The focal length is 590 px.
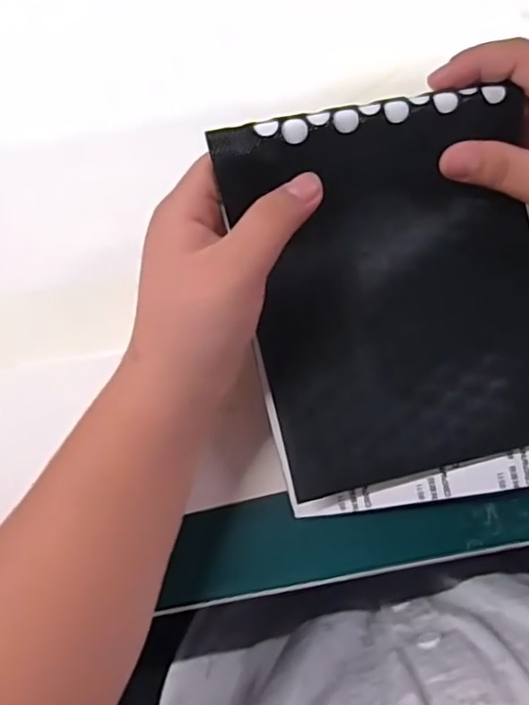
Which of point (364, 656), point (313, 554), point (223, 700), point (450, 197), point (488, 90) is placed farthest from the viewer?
point (223, 700)

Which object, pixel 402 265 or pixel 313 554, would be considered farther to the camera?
pixel 313 554

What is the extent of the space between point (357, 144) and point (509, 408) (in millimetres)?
134

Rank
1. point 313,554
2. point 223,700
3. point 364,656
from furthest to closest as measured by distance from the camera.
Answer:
point 223,700 > point 364,656 > point 313,554

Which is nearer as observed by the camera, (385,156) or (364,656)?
(385,156)

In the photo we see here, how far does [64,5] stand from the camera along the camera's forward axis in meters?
0.39

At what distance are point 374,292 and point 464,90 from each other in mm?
96

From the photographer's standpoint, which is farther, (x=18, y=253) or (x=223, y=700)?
(x=223, y=700)

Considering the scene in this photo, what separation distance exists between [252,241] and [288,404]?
0.08m

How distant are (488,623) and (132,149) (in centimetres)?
33.4

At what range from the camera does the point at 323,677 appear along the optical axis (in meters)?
0.32

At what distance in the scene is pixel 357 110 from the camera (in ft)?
0.75

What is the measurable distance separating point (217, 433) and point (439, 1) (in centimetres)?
30.5

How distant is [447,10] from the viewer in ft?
1.14

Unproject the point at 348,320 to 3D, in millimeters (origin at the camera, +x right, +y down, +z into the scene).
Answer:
(40, -16, 267)

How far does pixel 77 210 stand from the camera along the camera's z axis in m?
0.36

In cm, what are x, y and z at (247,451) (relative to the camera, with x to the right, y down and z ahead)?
(-0.6, 4.7, 31.0)

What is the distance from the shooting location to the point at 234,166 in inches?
9.18

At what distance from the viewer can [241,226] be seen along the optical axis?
0.23 m

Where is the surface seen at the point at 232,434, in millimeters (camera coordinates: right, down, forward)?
(-13, 39, 310)

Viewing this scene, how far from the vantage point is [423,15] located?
13.86 inches

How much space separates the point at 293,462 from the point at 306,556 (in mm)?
59

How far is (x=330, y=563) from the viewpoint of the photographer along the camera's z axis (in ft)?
0.99
